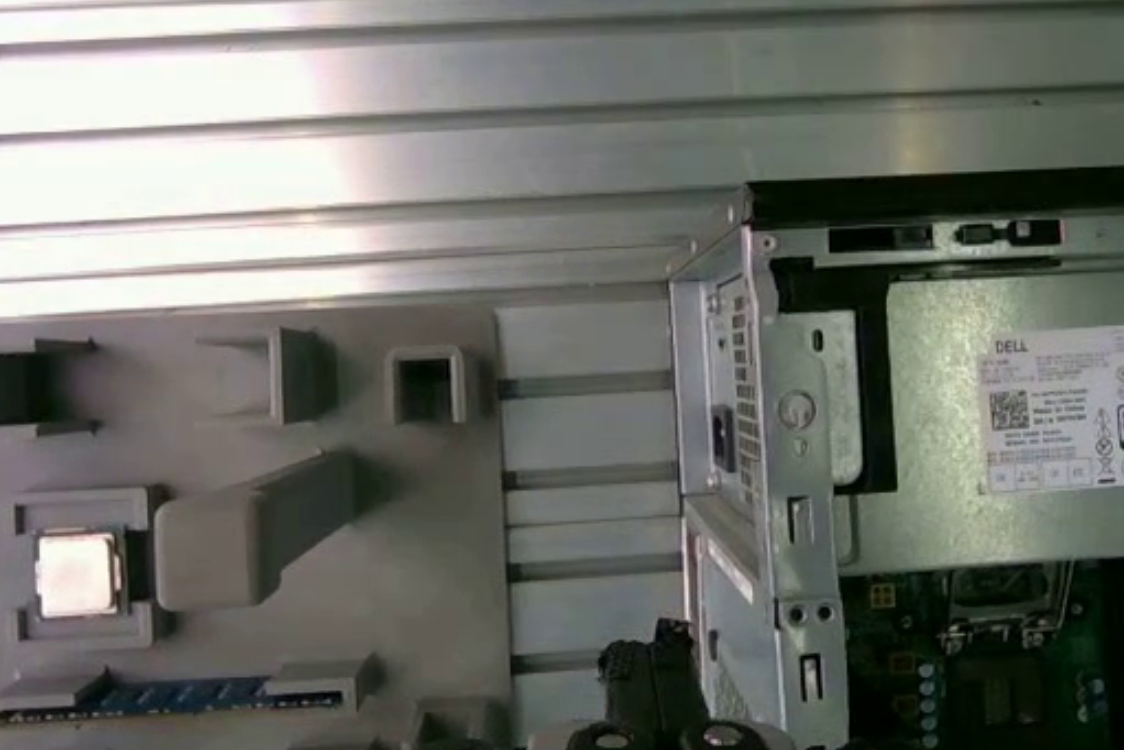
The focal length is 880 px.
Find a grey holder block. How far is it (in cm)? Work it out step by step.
Position in the image: (225, 544)
Endpoints: (241, 484), (274, 591)
Size in the image = sqrt((274 - 241)^2 + (591 - 484)^2) = 112 px
Actual size: about 3.1 cm
Distance from the camera = focal length * actual size / size in the image = 880 * 3.1 / 112 = 24.4 cm
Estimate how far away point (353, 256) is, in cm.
38.2
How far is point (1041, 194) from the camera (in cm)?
21.8
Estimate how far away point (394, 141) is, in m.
0.384
